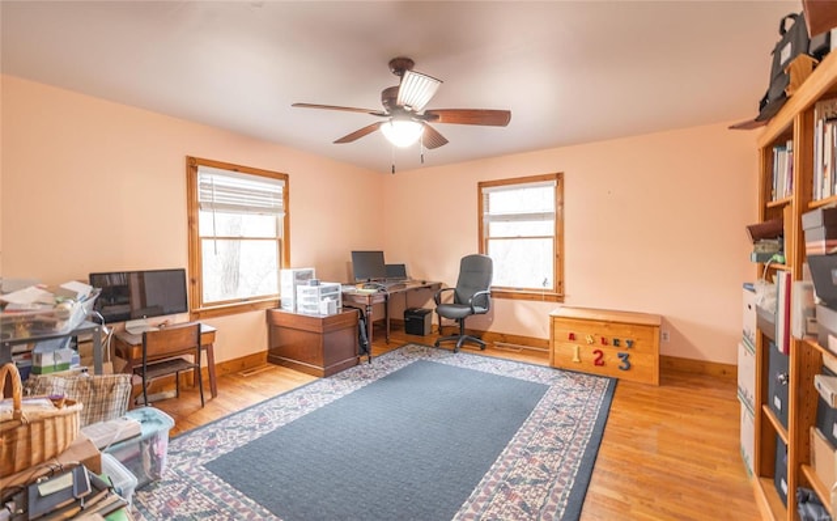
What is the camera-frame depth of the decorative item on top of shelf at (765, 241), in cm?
186.5
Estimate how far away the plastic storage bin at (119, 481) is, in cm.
162.9
